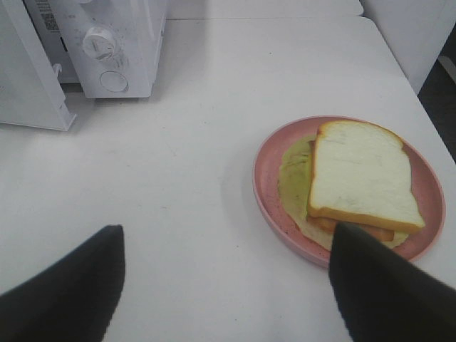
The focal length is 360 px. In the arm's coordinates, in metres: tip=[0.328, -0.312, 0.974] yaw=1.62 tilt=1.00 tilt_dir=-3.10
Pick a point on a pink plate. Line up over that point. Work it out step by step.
Pink plate: at (267, 185)
Going straight down, the gripper lands: below the image
Error right in the image: about 0.058 m
Error up in the image: about 0.179 m
Image right, in the arm's axes = (cos(yaw), sin(yaw)) = (cos(1.62), sin(1.62)) = (-0.049, 0.999)
Image up, in the arm's axes = (-sin(yaw), cos(yaw)) = (-0.999, -0.049)
Move = error right * image right + error up * image up = 0.058 * (-0.049, 0.999) + 0.179 * (-0.999, -0.049) = (-0.182, 0.049) m
Target = tip + move = (0.328, -0.312) + (-0.182, 0.049) = (0.146, -0.263) m
Length of the move = sqrt((-0.182)^2 + 0.049^2) = 0.188 m
Lined up before moving (within 0.02 m)? 0.188 >= 0.02, so no
